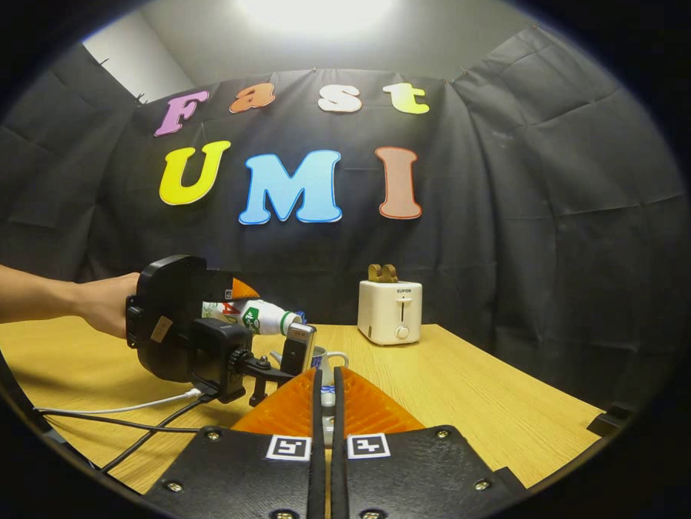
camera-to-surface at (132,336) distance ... 0.14 m
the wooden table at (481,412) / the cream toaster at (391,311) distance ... 0.35 m
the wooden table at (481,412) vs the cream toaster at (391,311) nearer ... the wooden table
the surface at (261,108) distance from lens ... 0.85 m
